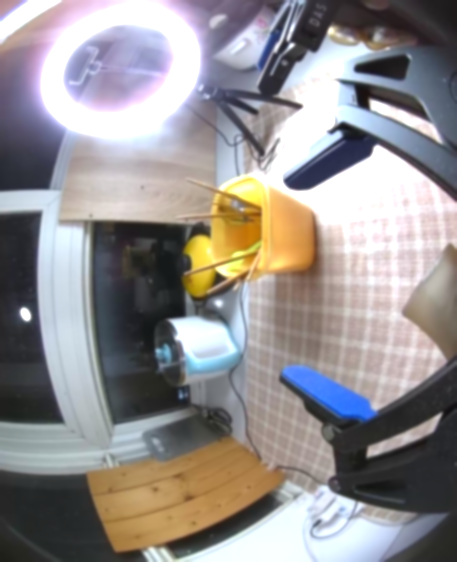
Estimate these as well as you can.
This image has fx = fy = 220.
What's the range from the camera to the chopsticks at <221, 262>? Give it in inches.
12.5 inches
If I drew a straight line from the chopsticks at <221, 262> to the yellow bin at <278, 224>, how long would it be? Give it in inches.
3.9 inches
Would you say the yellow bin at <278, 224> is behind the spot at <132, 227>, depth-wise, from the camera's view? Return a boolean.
False
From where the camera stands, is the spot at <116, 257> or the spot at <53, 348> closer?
The spot at <53, 348>
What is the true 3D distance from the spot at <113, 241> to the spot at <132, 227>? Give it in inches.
2.8 inches
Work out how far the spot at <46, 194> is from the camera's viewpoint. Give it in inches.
14.6 inches
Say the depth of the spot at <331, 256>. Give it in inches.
12.3 inches
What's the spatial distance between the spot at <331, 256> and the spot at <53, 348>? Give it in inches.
24.4 inches
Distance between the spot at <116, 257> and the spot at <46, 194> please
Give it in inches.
10.6 inches
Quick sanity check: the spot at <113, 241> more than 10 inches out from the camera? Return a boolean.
True
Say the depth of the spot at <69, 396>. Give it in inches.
15.5 inches
